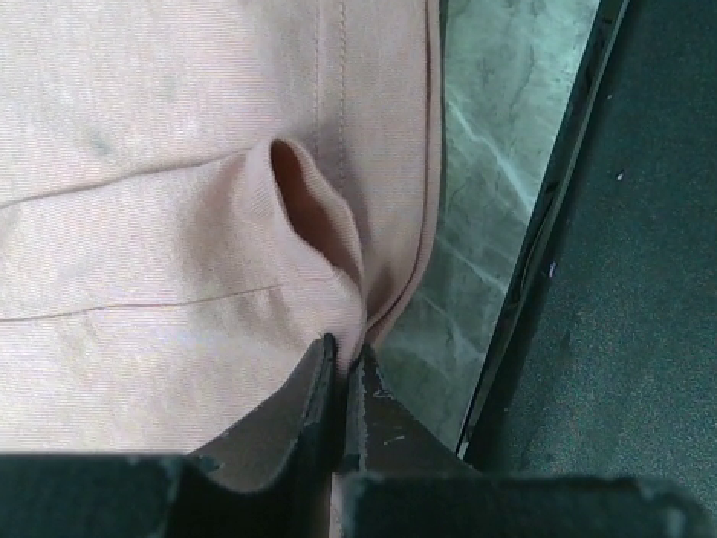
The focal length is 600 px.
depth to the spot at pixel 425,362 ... 153 mm
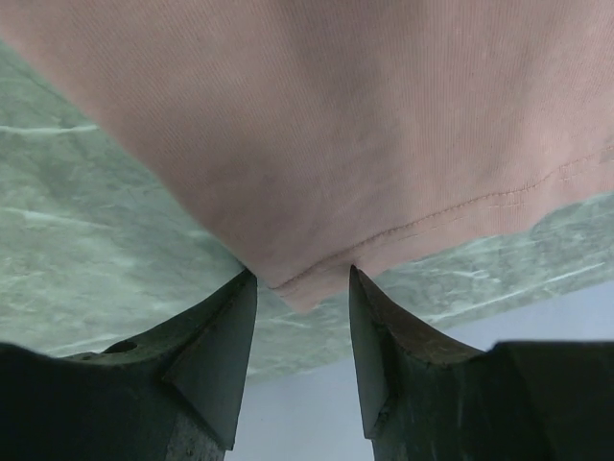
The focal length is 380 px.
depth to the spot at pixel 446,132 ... 105 mm
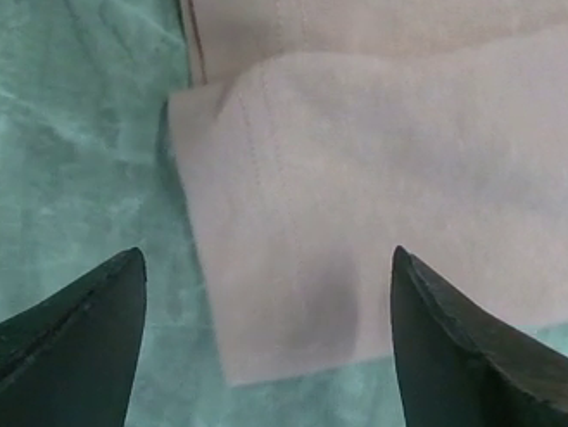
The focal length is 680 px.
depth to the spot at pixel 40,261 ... 186 mm
